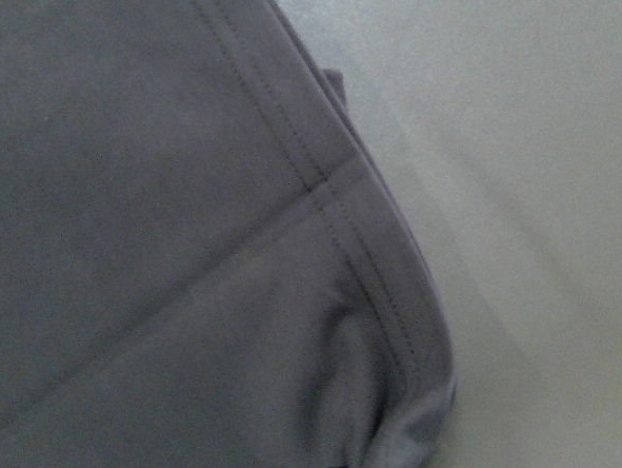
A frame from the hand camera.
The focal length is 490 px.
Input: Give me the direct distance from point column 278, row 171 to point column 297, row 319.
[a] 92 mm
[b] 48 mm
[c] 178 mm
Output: b
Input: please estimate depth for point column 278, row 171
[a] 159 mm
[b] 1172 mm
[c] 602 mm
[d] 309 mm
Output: a
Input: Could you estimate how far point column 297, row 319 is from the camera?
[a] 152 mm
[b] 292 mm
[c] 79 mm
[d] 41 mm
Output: a
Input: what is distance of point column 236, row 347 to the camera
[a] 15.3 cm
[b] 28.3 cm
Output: a
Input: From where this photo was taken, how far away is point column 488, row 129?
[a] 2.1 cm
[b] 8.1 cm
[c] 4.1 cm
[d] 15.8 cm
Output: d
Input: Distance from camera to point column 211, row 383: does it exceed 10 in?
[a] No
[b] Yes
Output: a
